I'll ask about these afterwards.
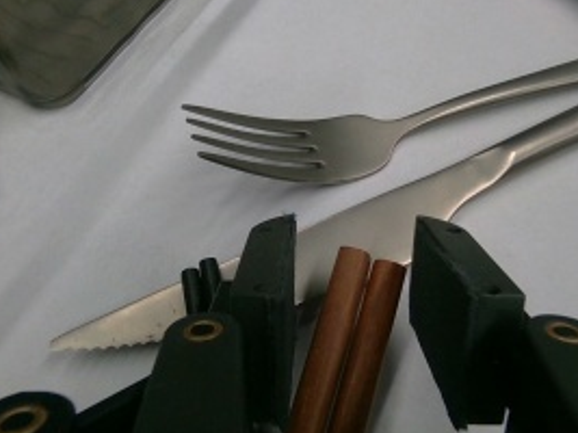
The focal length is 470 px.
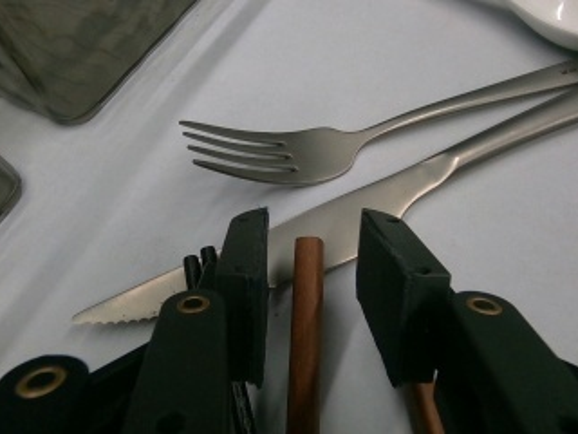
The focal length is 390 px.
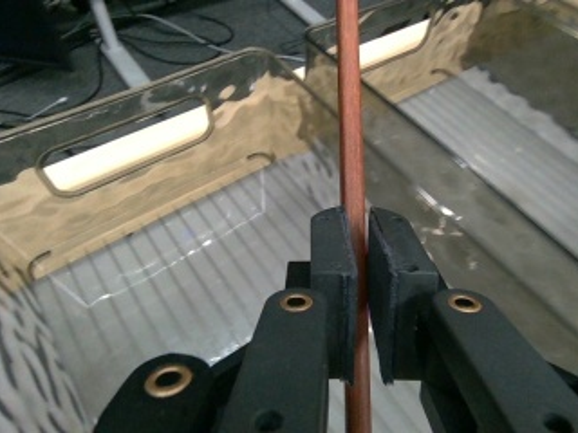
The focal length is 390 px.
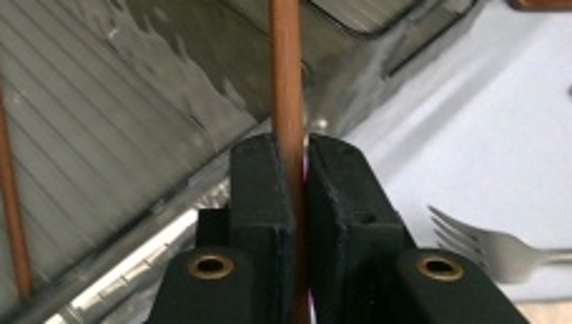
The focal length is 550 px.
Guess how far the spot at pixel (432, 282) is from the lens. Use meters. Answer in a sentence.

The spot at pixel (432, 282) is at a depth of 0.071 m.

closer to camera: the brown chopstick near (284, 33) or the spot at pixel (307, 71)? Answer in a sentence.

Depth-wise, of the brown chopstick near (284, 33) and the spot at pixel (307, 71), the nearer is the brown chopstick near (284, 33).

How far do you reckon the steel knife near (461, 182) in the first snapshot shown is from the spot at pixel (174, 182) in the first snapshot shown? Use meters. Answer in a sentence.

As the crow flies, the steel knife near (461, 182) in the first snapshot shown to the spot at pixel (174, 182) in the first snapshot shown is 0.084 m.

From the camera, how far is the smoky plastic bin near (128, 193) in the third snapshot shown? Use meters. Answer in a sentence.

The range from the camera to the smoky plastic bin near (128, 193) in the third snapshot shown is 0.219 m.

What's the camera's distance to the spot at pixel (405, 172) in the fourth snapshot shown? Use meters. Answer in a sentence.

Measured from the camera, the spot at pixel (405, 172) in the fourth snapshot shown is 0.258 m away.

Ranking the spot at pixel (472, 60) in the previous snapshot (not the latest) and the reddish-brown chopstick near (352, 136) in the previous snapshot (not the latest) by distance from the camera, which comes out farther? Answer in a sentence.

Of the spot at pixel (472, 60) in the previous snapshot (not the latest) and the reddish-brown chopstick near (352, 136) in the previous snapshot (not the latest), the more remote from the camera is the spot at pixel (472, 60) in the previous snapshot (not the latest).

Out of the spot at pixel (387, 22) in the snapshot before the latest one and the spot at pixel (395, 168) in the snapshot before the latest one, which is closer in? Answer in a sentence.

Of the spot at pixel (387, 22) in the snapshot before the latest one and the spot at pixel (395, 168) in the snapshot before the latest one, the one in front from the camera's view is the spot at pixel (395, 168) in the snapshot before the latest one.

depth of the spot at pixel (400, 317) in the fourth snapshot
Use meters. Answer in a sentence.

The distance from the camera to the spot at pixel (400, 317) in the fourth snapshot comes out to 0.071 m.

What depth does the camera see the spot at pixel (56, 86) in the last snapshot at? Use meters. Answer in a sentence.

Along the camera's viewing axis, the spot at pixel (56, 86) in the last snapshot is 0.239 m out.

